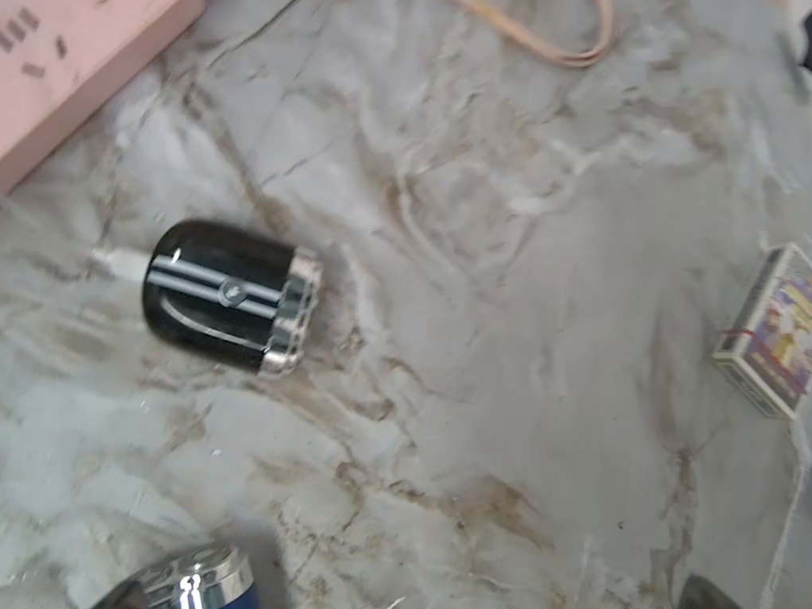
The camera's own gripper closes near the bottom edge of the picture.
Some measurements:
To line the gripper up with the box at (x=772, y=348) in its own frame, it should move 0.217 m right and 0.081 m down.
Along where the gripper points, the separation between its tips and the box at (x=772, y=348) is 0.220 m.
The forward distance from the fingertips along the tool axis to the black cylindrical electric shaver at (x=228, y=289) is 0.138 m.
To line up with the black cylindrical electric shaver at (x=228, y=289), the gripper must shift left.
